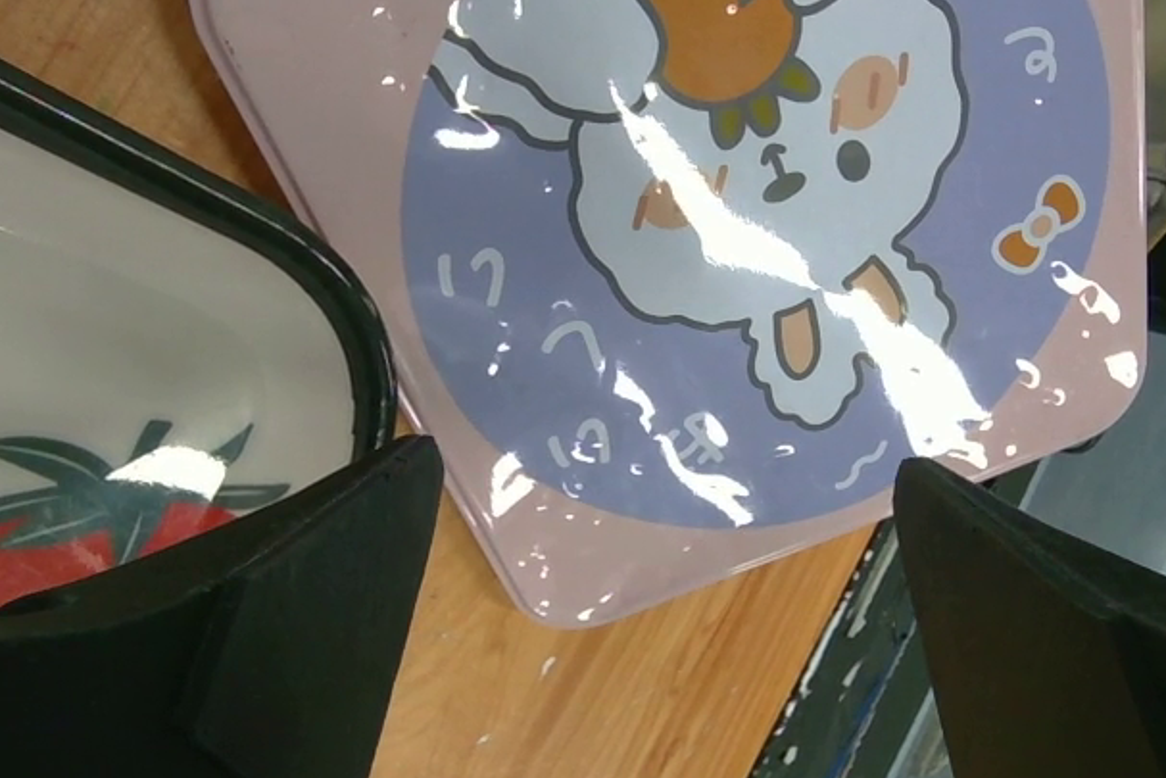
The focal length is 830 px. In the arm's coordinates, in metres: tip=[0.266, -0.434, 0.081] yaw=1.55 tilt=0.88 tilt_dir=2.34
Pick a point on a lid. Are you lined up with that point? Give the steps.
Lid: at (702, 139)
Where the gripper would land, going straight down: (529, 393)
Gap right in the image ≈ 0.030 m
Gap up in the image ≈ 0.055 m
Image right, in the arm's axes = (cos(yaw), sin(yaw)) = (cos(1.55), sin(1.55)) = (0.021, 1.000)
Image up, in the arm's axes = (-sin(yaw), cos(yaw)) = (-1.000, 0.021)
Move = gap right × image right + gap up × image up = 0.030 × (0.021, 1.000) + 0.055 × (-1.000, 0.021) = (-0.054, 0.031) m
Goal = tip + move = (0.266, -0.434) + (-0.054, 0.031) = (0.212, -0.403) m
Distance to move = √((-0.054)² + 0.031²) = 0.062 m
Lined up (within 0.02 m)? 0.062 ≥ 0.02, so no
